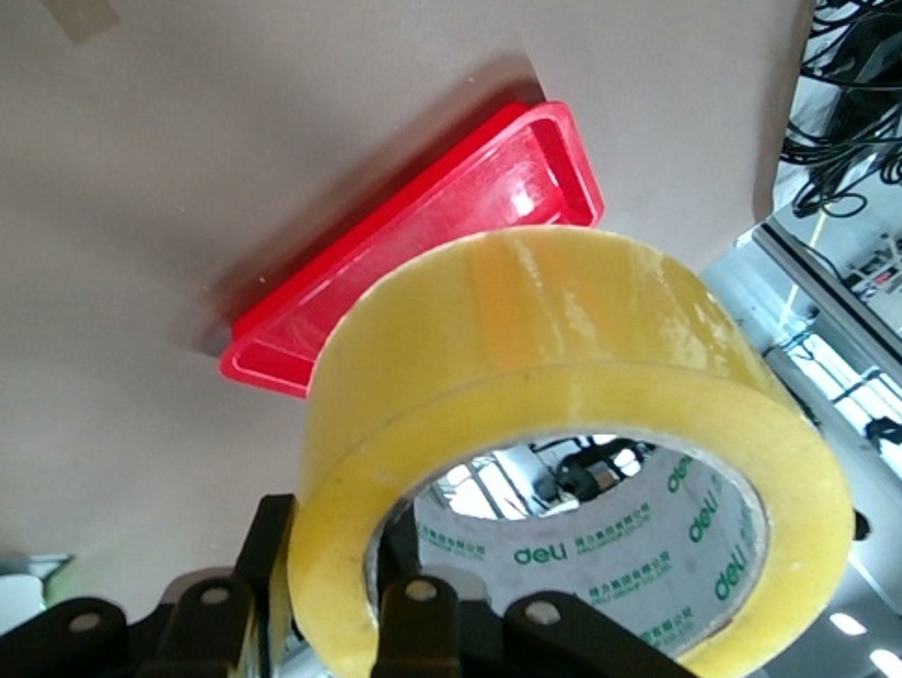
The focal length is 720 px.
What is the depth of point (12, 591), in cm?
66.2
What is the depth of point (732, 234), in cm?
112.8
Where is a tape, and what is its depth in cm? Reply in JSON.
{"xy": [518, 335], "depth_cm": 12.4}
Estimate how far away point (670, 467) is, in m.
0.179
